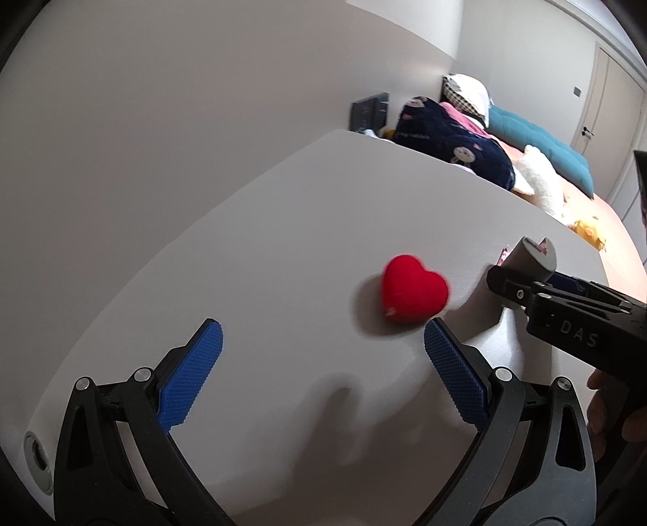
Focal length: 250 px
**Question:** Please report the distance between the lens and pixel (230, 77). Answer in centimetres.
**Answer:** 16.3 centimetres

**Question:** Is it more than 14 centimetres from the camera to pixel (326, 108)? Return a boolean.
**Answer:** True

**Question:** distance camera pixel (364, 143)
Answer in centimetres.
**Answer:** 33.6 centimetres

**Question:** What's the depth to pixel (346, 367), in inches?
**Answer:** 5.3 inches

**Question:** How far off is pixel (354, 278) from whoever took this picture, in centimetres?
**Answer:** 17.8 centimetres

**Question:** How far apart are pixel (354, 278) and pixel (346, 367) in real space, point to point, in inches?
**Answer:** 2.6 inches

